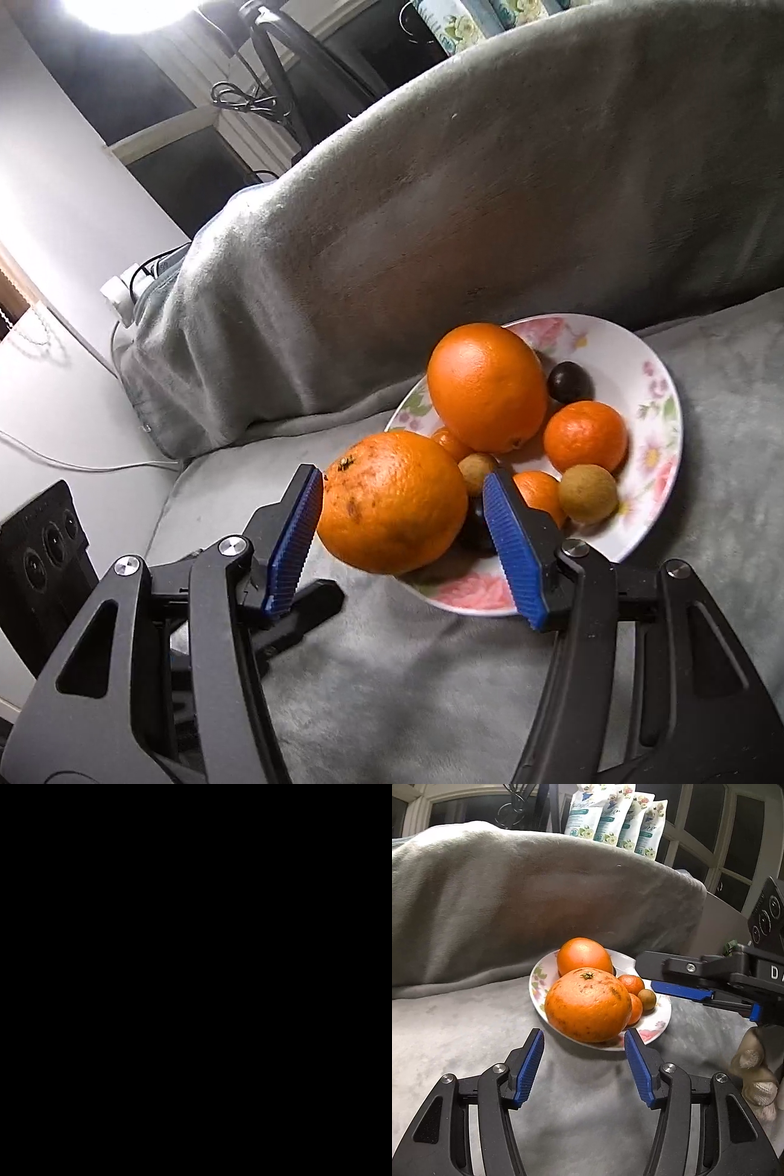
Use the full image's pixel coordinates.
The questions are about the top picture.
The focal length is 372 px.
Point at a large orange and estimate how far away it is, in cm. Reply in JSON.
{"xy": [484, 386], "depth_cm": 17.9}
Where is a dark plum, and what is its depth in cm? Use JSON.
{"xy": [570, 381], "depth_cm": 18.8}
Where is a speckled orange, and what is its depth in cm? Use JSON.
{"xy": [390, 502], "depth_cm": 14.1}
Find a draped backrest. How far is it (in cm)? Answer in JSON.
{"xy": [517, 199], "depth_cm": 17.2}
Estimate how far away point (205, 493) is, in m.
0.42
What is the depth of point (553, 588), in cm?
6.5
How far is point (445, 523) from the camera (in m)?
0.15
